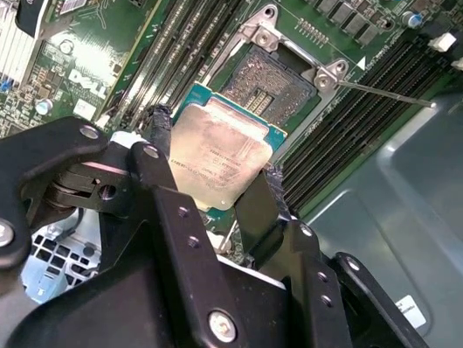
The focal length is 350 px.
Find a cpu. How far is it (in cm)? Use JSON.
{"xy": [222, 149], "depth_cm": 14.2}
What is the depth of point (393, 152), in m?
0.233
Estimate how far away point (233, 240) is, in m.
0.294
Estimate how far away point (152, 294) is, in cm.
6.9
